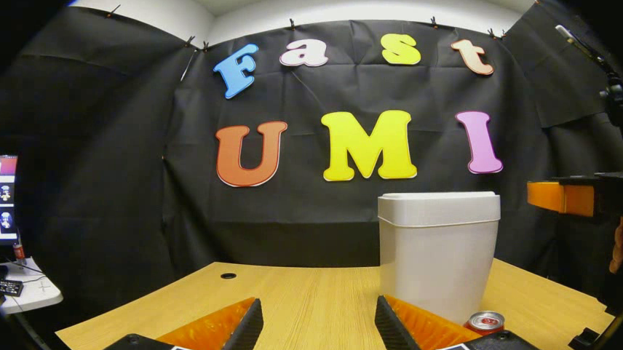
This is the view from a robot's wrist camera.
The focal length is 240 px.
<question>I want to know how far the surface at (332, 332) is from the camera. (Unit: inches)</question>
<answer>That's 12.3 in.</answer>
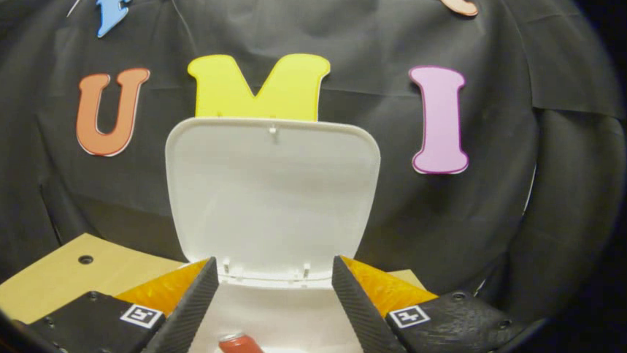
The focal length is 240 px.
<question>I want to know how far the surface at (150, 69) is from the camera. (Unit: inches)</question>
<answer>That's 17.8 in.</answer>
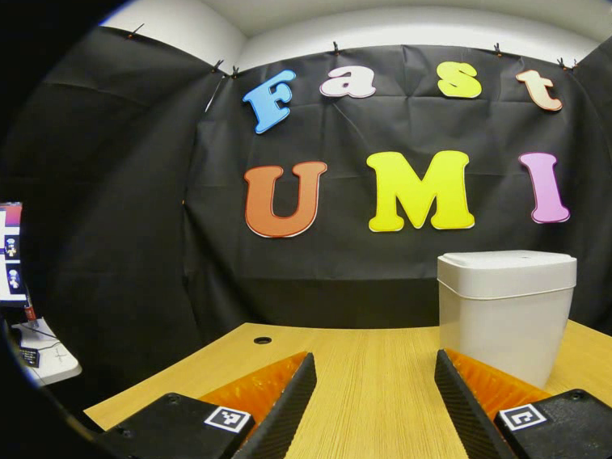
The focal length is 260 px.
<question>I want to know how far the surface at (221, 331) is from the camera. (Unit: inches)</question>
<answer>That's 32.7 in.</answer>
